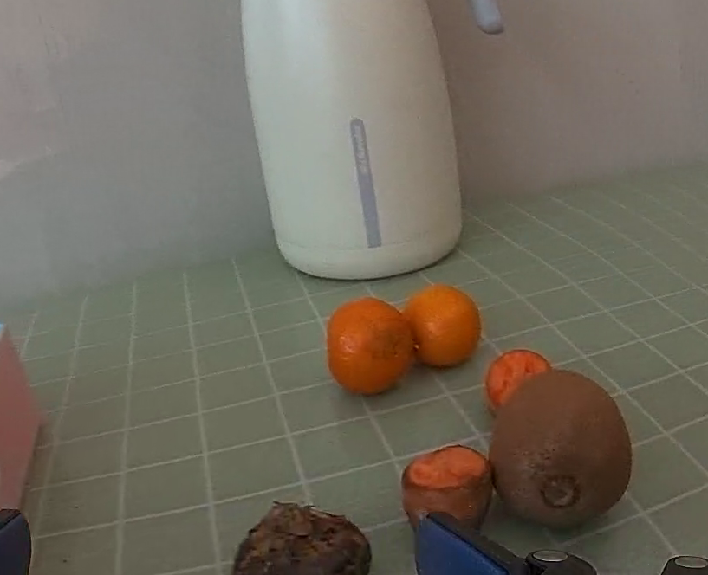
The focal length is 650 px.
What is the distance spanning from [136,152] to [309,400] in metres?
0.265

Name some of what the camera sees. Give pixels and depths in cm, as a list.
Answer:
- dark brown chestnut-like fruit [301,572]: 17.2 cm
- kiwi [561,447]: 18.6 cm

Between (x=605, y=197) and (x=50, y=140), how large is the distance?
0.428 meters

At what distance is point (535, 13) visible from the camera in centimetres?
49.6

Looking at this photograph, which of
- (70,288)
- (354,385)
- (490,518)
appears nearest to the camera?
(490,518)

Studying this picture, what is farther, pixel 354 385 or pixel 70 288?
pixel 70 288

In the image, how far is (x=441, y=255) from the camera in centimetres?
41.7

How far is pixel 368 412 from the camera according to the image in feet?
0.912

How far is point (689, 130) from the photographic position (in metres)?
0.567

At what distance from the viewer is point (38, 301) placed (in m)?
0.472

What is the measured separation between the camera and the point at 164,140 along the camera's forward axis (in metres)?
0.459

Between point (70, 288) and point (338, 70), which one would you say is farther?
point (70, 288)

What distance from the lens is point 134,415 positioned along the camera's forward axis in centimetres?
29.4

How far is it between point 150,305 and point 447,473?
0.277 metres

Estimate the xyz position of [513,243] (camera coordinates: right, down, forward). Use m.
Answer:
(0.109, -0.031, 0.432)

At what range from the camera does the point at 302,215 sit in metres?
0.396

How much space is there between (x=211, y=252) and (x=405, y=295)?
18.2 cm

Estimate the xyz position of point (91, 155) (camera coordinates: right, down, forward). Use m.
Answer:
(-0.191, -0.102, 0.448)
